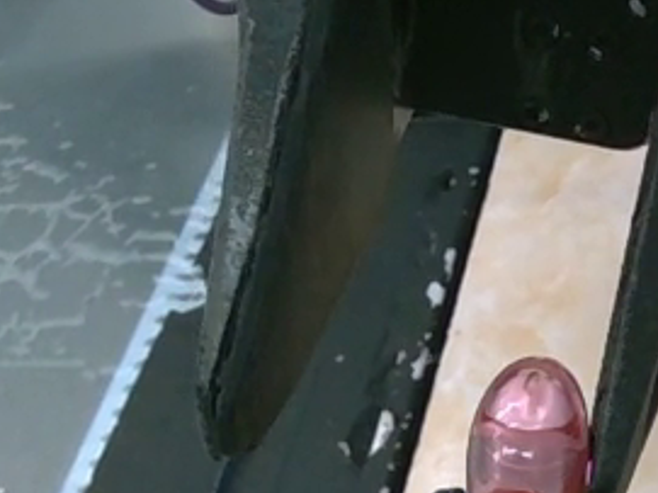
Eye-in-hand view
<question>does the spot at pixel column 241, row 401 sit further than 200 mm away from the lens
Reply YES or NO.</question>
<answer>NO</answer>
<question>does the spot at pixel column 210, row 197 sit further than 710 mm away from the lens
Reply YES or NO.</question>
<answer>NO</answer>
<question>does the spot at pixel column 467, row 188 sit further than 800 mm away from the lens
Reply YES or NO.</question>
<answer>NO</answer>
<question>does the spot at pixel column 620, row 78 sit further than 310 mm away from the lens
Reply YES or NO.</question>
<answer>NO</answer>
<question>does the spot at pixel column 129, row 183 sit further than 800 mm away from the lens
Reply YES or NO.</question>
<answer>NO</answer>
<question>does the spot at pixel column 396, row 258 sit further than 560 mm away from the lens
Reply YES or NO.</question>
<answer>NO</answer>
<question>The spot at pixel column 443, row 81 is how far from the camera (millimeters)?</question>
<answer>171 mm</answer>
